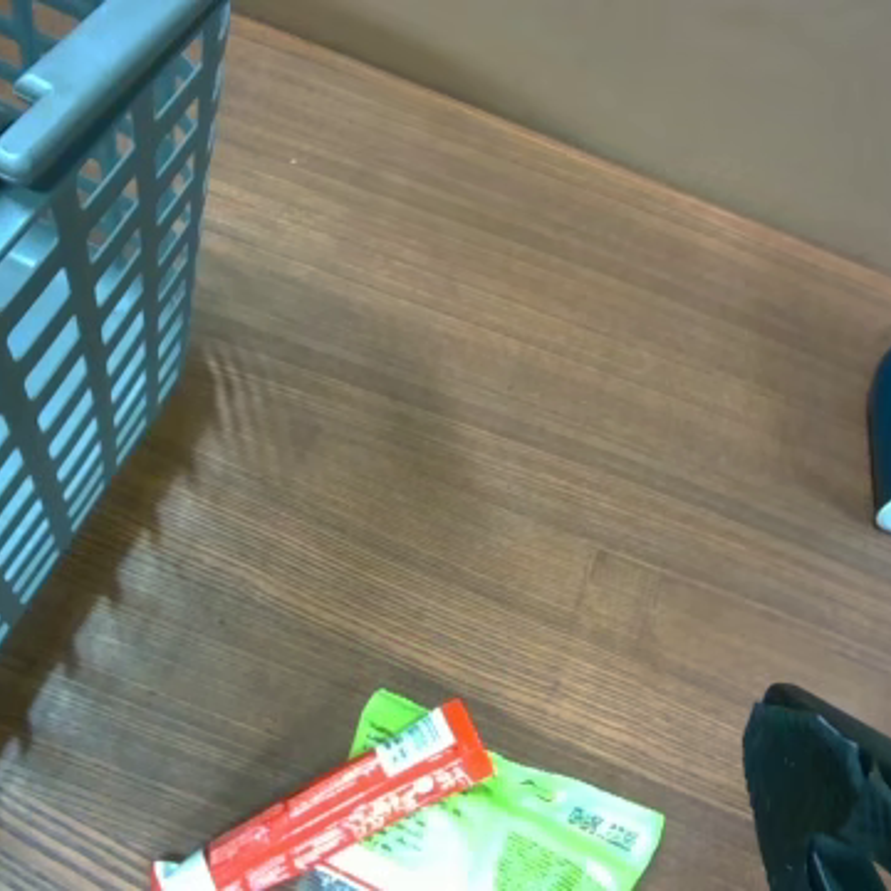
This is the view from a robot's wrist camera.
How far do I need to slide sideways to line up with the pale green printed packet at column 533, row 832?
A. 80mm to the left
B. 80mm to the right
B.
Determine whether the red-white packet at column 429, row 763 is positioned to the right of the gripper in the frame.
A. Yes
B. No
A.
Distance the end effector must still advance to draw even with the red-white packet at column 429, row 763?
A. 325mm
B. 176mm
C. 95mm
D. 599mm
B.
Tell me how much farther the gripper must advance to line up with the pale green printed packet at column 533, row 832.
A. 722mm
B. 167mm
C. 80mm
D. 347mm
B.
